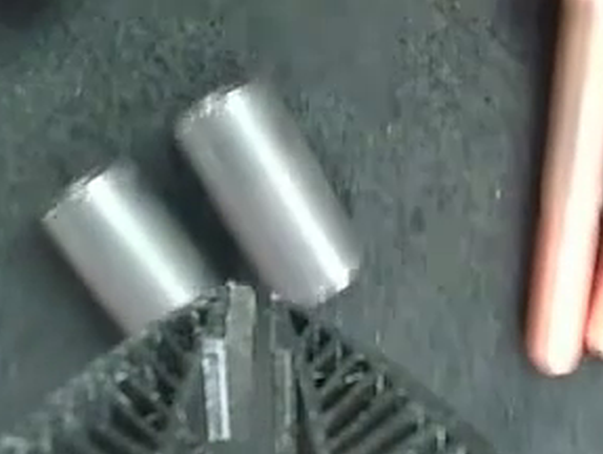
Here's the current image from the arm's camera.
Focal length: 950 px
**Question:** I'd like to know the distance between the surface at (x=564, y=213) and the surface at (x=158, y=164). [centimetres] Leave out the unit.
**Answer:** 7.1

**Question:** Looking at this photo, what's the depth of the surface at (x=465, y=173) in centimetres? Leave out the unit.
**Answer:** 16.8

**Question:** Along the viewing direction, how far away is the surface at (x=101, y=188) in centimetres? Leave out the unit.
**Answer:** 15.7

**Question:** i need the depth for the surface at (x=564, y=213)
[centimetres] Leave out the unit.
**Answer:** 16.2

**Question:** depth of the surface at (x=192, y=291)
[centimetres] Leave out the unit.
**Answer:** 16.5

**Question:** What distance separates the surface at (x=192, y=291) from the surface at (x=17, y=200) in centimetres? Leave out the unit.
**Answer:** 3.7

